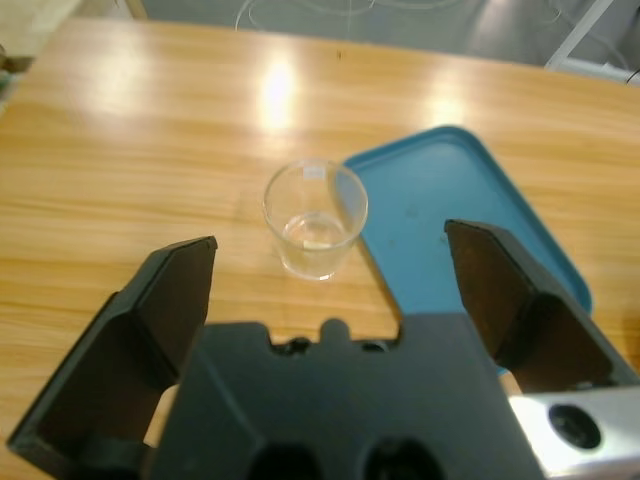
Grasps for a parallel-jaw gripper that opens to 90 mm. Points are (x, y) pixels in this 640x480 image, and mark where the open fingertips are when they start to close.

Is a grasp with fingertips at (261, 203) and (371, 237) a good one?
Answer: Yes

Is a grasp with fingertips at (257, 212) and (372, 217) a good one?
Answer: Yes

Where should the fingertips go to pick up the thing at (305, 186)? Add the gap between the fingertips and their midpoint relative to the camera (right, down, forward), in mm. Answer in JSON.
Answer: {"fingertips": [[256, 216], [373, 220]], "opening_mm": 90, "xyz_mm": [-9, -31, 228]}

